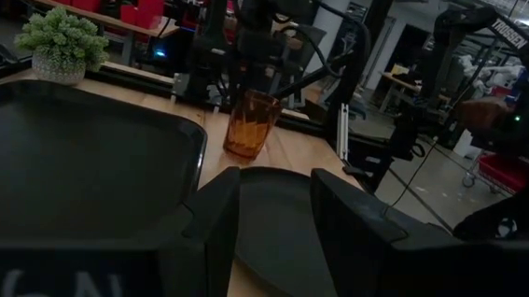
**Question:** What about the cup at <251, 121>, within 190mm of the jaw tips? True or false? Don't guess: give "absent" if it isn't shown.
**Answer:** False.

